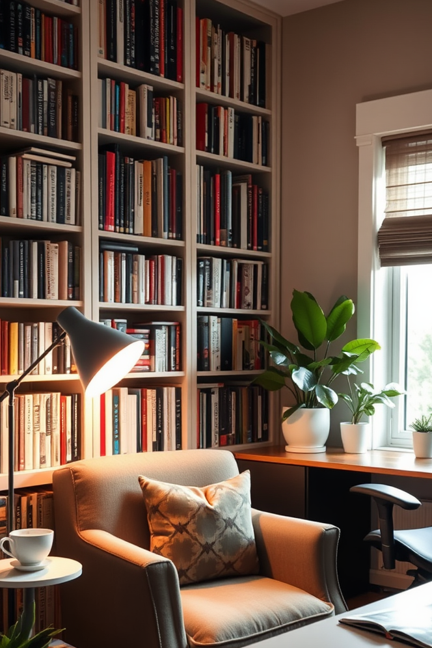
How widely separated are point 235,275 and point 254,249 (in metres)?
0.19

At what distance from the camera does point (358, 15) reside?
13.5ft

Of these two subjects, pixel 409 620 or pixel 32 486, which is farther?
pixel 32 486

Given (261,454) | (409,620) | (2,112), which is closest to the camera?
(409,620)

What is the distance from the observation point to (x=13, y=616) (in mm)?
2942

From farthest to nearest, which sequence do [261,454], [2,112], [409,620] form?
[261,454]
[2,112]
[409,620]

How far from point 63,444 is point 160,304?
752mm

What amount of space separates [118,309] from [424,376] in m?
1.49

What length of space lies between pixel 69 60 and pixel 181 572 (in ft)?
6.23

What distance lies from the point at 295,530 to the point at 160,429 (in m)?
0.85

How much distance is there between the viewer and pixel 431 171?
394 cm

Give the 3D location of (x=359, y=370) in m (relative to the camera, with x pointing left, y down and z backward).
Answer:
(-0.66, 0.21, -3.98)

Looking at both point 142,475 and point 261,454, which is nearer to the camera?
point 142,475

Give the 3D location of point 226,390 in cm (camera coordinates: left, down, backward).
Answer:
(-5, 31, -398)

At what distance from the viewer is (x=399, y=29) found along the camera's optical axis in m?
3.98

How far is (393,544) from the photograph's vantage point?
9.47ft

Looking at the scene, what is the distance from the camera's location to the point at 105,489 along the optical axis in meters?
2.97

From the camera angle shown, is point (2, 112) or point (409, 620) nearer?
point (409, 620)

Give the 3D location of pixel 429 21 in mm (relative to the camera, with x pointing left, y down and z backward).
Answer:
(-933, -1318, -3892)

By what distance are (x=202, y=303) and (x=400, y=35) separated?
150cm

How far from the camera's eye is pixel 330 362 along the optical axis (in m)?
3.83

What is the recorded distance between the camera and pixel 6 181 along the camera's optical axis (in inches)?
122

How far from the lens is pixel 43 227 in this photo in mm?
3177
